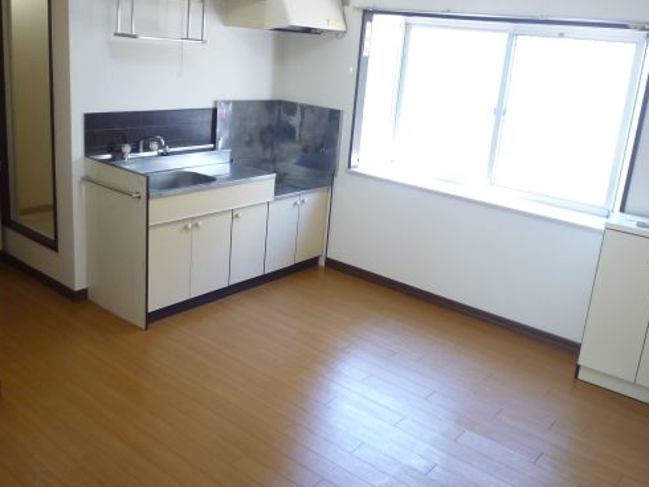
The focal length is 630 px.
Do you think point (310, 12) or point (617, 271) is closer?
point (617, 271)

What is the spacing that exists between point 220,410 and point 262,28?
258 centimetres

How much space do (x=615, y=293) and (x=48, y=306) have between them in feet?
11.0

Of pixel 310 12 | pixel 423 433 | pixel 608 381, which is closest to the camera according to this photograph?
pixel 423 433

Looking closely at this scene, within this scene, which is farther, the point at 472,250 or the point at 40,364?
the point at 472,250

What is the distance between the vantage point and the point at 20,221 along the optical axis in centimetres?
439

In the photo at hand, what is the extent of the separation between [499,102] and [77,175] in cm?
275

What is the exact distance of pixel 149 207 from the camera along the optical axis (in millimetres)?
3522

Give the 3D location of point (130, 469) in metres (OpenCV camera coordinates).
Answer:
(-0.79, 0.92, 2.61)

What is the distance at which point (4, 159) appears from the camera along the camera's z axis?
4353 millimetres

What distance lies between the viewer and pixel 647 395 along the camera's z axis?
3.49 metres

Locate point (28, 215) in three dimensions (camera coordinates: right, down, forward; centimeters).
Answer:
(-205, -20, 435)

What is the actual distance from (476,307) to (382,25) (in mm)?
2149

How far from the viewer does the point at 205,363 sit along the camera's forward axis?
346 centimetres

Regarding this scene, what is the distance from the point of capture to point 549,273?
156 inches

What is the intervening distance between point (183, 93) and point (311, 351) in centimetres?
196

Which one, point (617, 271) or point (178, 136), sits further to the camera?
point (178, 136)

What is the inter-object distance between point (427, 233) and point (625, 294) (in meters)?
1.43

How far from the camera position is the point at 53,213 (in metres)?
4.04

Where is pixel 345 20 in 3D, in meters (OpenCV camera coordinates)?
(0.15, -1.65, 4.56)

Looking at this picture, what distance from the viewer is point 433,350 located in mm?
3873

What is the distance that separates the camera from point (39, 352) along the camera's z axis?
11.2 feet

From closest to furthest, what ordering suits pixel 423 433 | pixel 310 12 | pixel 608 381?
pixel 423 433, pixel 608 381, pixel 310 12
